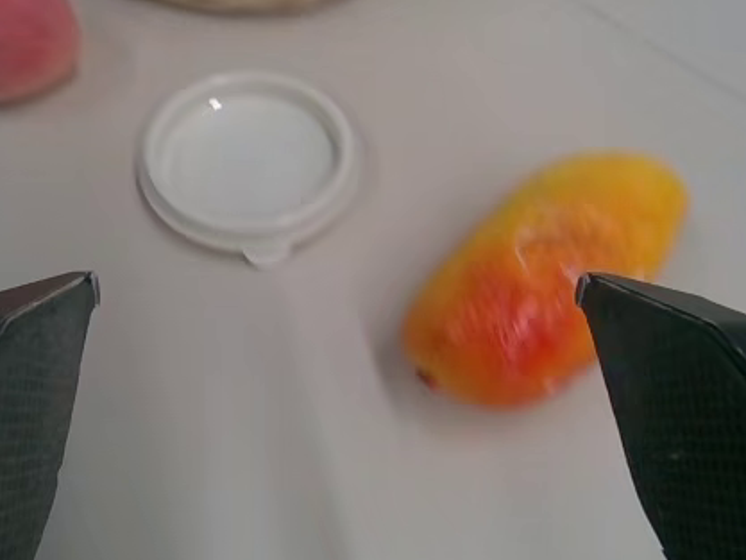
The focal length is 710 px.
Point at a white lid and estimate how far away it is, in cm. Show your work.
Pixel: (251, 156)
Edge pixels: (154, 114), (343, 209)
Size in the image = √((343 - 154)² + (209 - 114)²) = 212 px
True size ≈ 8.3 cm
Distance = focal length · true size / size in the image = 710 · 8.3 / 212 = 27.8 cm
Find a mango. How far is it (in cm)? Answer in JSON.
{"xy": [492, 335], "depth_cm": 19.2}
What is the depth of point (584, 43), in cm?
32.6
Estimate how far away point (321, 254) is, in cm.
25.9
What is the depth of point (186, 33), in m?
0.32
